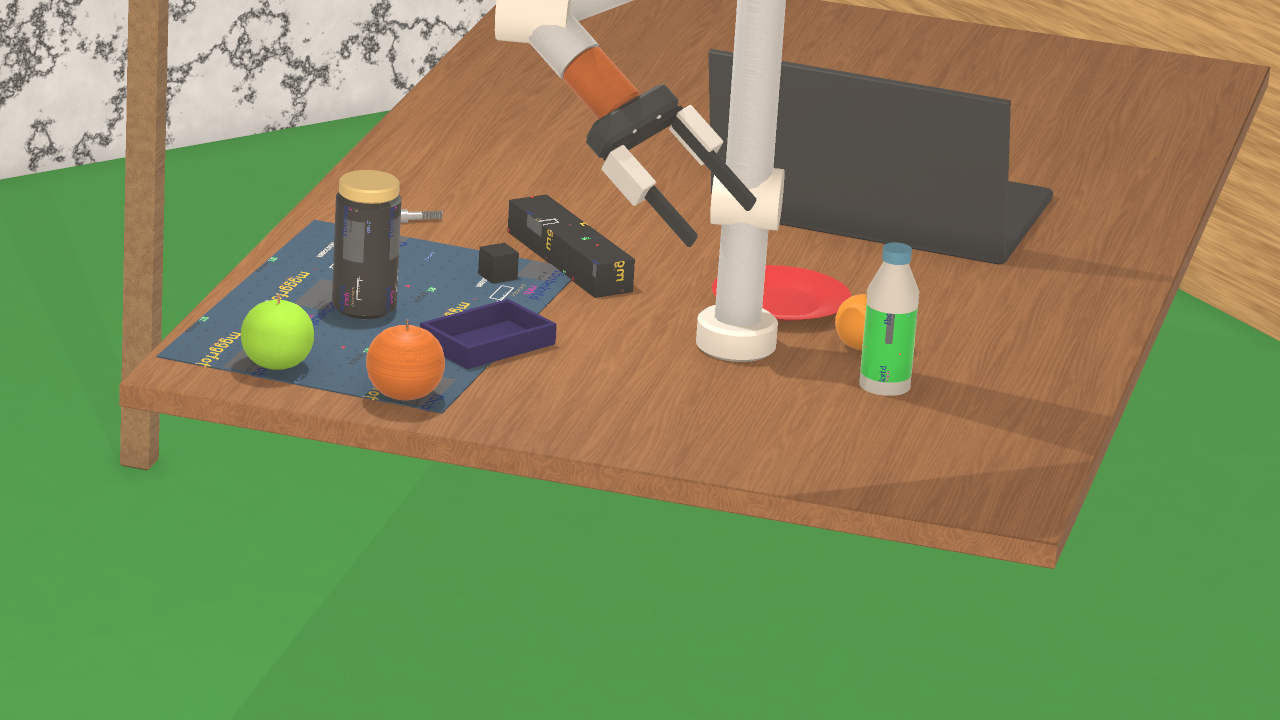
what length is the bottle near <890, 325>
0.16 meters
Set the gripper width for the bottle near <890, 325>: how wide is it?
0.05 meters
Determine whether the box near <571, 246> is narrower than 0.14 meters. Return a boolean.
true
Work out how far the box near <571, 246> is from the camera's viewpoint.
4.86 meters
